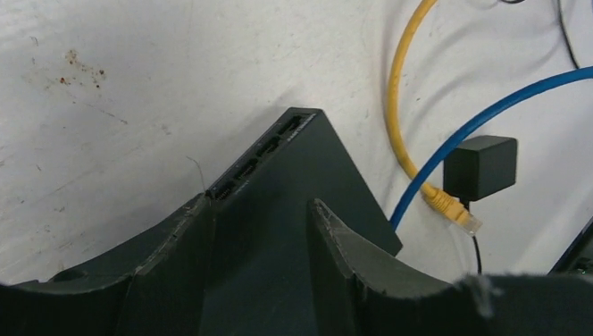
Question: Which one is closer up, point <96, 185> or point <322, 253>?
Answer: Point <322, 253>.

Question: Quick one: depth of point <515, 160>?
Answer: ~27.6 centimeters.

Question: What is the depth value of point <154, 60>?
Answer: ~14.9 centimeters.

Question: Give an estimate of the distance between point <154, 60> and point <322, 253>.
Answer: ~10.2 centimeters.

Question: How far into the scene is point <79, 256>, counting from the camera?
Answer: ~14.5 centimeters.

Question: From where this photo was taken, how far away is point <88, 153>?
Answer: ~14.1 centimeters.

Question: Looking at this photo, what's the depth of point <41, 35>?
Answer: ~12.6 centimeters.

